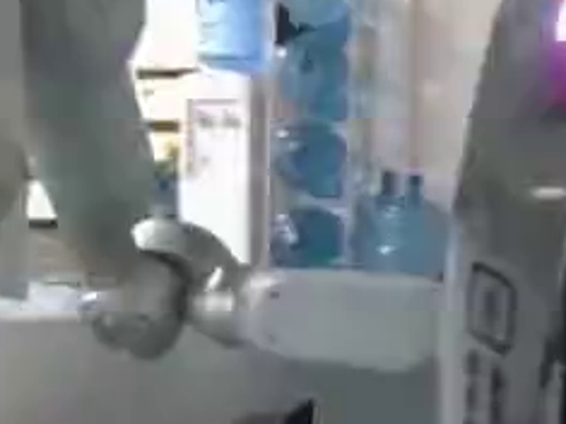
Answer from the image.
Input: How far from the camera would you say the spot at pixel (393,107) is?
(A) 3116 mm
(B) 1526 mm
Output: (A)
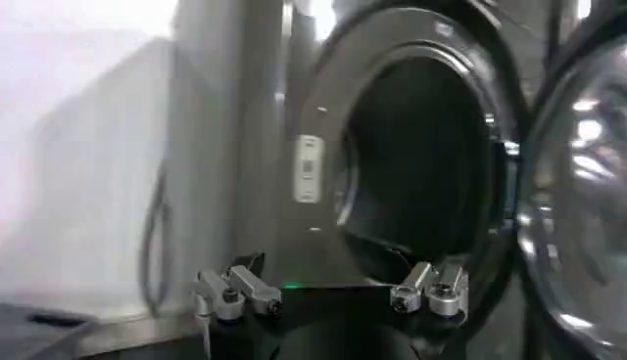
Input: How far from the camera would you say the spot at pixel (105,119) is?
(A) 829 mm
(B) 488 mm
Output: (A)
